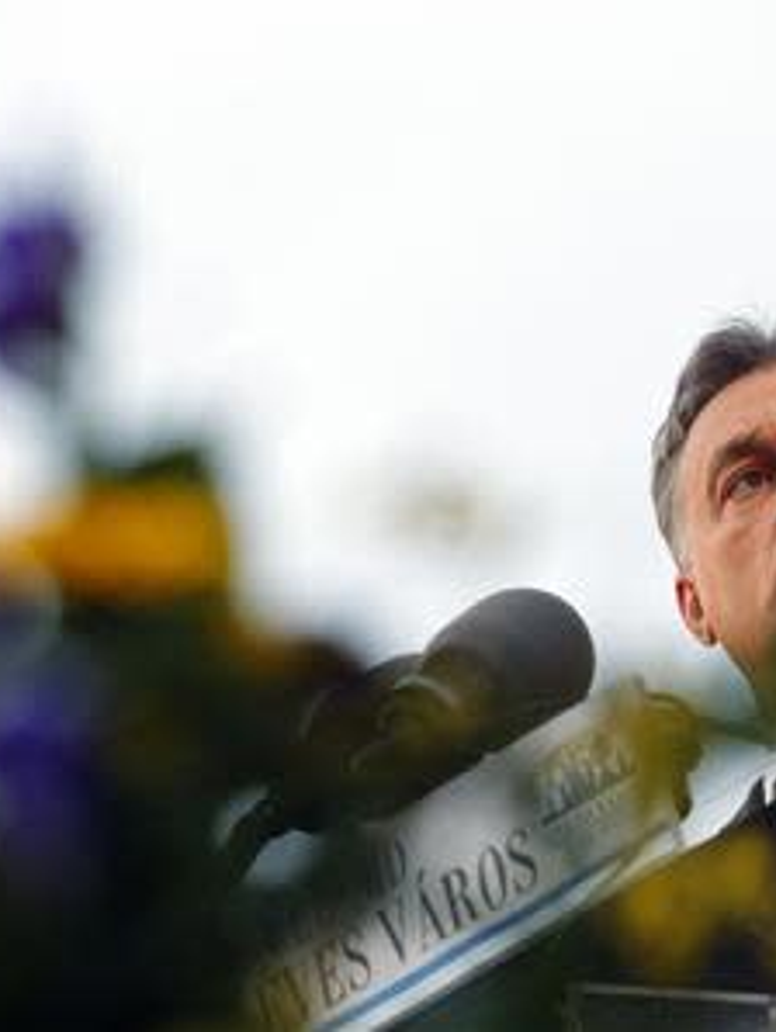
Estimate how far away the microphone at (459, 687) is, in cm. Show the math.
Opposite edges: (351, 762), (584, 620)
Real size across the line of sight ≈ 9.5 cm
Size in pixels = sqrt((584 - 351)^2 + (762 - 620)^2) = 273 px
Focal length ≈ 10100 px
Depth = focal length * real size / size in pixels = 10100 * 9.5 / 273 = 351.5 cm
